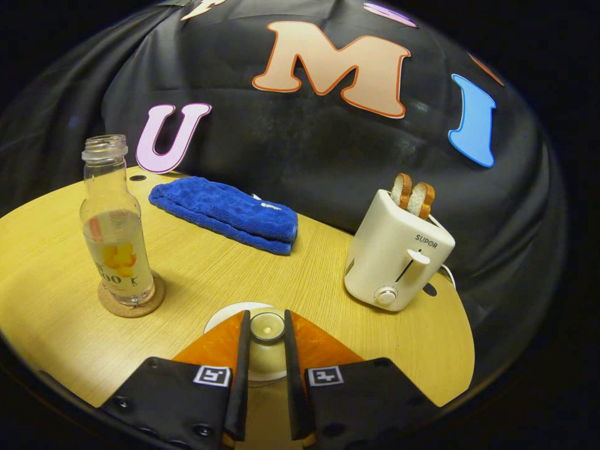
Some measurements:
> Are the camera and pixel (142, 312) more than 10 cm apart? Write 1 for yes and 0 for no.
1
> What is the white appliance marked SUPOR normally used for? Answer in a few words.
Toasting slices of bread
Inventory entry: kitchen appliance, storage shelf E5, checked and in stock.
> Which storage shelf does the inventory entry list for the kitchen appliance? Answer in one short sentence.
The kitchen appliance is listed on shelf E5.
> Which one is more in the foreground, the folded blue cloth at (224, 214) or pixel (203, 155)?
The folded blue cloth at (224, 214) is nearer.
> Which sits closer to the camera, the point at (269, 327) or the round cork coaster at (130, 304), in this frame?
It looks like the point at (269, 327) is nearer.
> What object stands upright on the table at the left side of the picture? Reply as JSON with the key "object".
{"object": "glass bottle"}
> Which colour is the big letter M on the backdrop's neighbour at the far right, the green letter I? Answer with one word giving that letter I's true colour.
Blue
